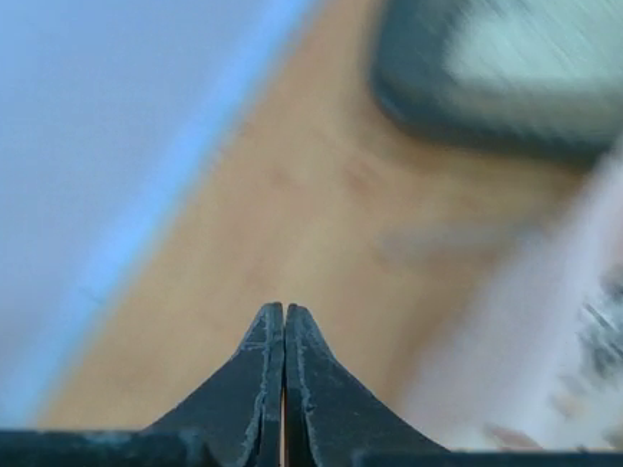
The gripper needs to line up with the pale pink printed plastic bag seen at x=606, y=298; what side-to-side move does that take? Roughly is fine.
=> right 14 centimeters
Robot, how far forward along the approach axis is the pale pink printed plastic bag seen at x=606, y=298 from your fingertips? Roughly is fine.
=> 7 centimeters
